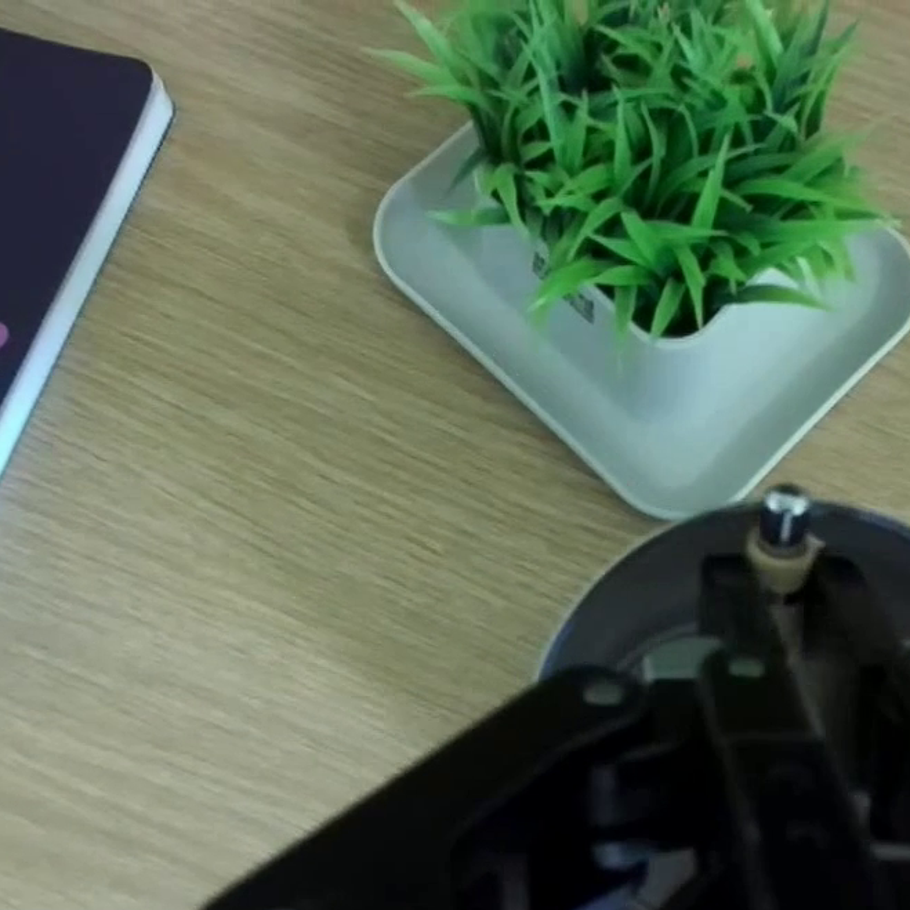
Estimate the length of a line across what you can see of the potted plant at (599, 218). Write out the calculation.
True size ≈ 9.8 cm
Endpoints: (438, 218), (889, 218)
Apparent size = 889 - 438 = 451 px
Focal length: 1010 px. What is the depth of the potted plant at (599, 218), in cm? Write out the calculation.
Distance from the camera = focal length * true size / apparent size = 1010 * 9.8 / 451 = 21.9 cm
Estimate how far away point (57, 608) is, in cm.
27.1
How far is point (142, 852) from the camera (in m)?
0.255
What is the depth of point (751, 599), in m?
0.150
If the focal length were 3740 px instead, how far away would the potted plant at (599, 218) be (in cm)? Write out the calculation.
Distance from the camera = focal length * true size / apparent size = 3740 * 9.8 / 451 = 81.3 cm
